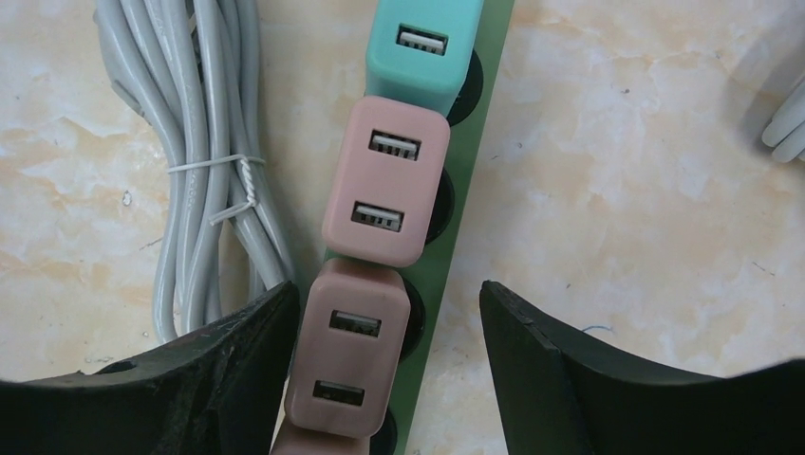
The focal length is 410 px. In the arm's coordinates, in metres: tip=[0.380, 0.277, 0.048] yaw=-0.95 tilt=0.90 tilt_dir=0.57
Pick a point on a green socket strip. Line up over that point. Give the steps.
Green socket strip: at (426, 274)
Going straight down, the gripper lands at: (391, 286)
Gap right in the picture ≈ 0.012 m
Gap up in the picture ≈ 0.004 m
Picture right, in the arm's axes = (cos(yaw), sin(yaw)) = (cos(-0.95), sin(-0.95)) = (0.582, -0.813)
Picture up, in the arm's axes = (-sin(yaw), cos(yaw)) = (0.813, 0.582)
Move = gap right × picture right + gap up × picture up = 0.012 × (0.582, -0.813) + 0.004 × (0.813, 0.582) = (0.010, -0.007) m
Goal = tip + move = (0.380, 0.277) + (0.010, -0.007) = (0.390, 0.270) m
Distance to move = √(0.010² + (-0.007)²) = 0.012 m
Lined up before moving (within 0.02 m)? 0.012 < 0.02, so yes
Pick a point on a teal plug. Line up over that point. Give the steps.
Teal plug: at (423, 28)
Going straight down, the gripper lands at: (391, 286)
Gap right in the picture ≈ 0.004 m
Gap up in the picture ≈ 0.068 m
Picture right, in the arm's axes = (cos(yaw), sin(yaw)) = (cos(-0.95), sin(-0.95)) = (0.582, -0.813)
Picture up, in the arm's axes = (-sin(yaw), cos(yaw)) = (0.813, 0.582)
Move = gap right × picture right + gap up × picture up = 0.004 × (0.582, -0.813) + 0.068 × (0.813, 0.582) = (0.058, 0.036) m
Goal = tip + move = (0.380, 0.277) + (0.058, 0.036) = (0.438, 0.313) m
Distance to move = √(0.058² + 0.036²) = 0.068 m
Lined up before moving (within 0.02 m)? 0.068 ≥ 0.02, so no
